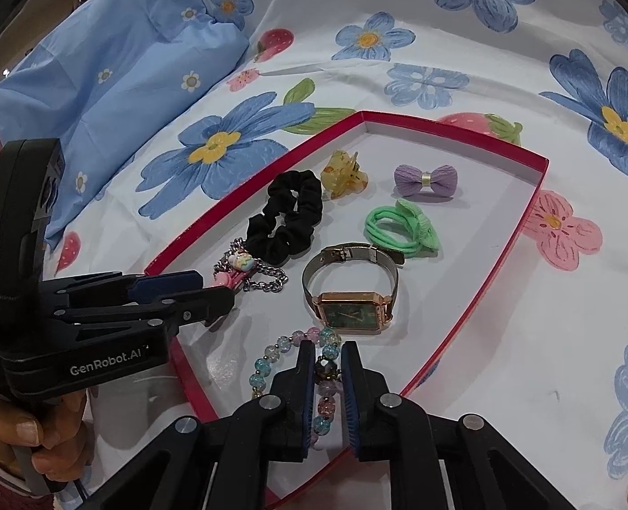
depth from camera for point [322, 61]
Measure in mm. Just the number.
399
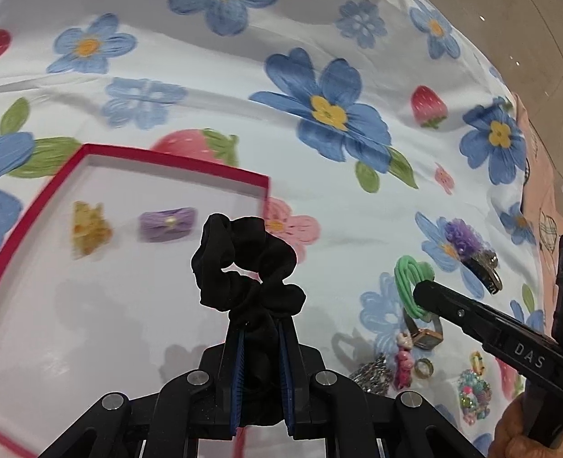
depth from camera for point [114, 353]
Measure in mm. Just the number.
154
